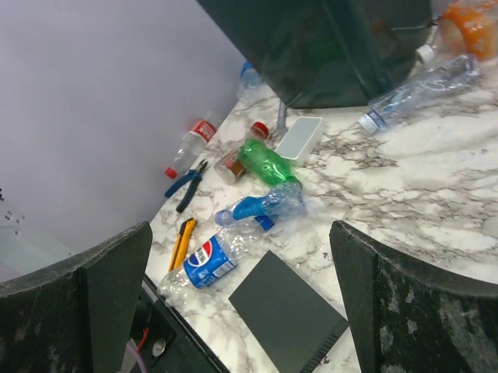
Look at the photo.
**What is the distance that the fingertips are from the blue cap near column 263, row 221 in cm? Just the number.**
37.5

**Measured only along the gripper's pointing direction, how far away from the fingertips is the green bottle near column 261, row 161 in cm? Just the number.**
32.4

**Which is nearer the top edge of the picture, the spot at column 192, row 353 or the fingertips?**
the fingertips

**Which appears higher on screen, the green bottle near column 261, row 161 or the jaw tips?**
the green bottle near column 261, row 161

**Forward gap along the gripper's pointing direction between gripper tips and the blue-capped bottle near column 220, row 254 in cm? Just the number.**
16.6

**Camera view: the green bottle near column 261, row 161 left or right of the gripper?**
right

